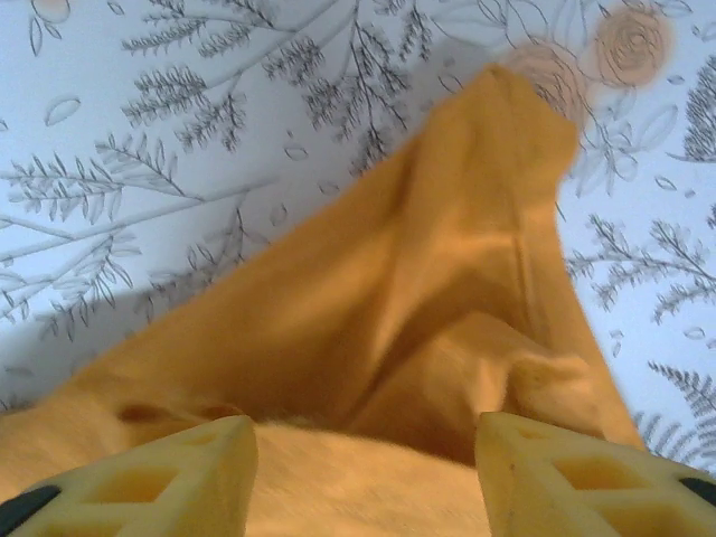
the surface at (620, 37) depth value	153 mm
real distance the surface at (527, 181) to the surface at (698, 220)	77 mm
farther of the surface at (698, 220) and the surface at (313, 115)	The surface at (698, 220)
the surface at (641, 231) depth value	160 mm
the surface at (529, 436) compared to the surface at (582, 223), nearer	The surface at (529, 436)
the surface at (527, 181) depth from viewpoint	143 mm
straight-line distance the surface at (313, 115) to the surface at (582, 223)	102 mm
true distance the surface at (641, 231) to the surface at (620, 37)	69 mm
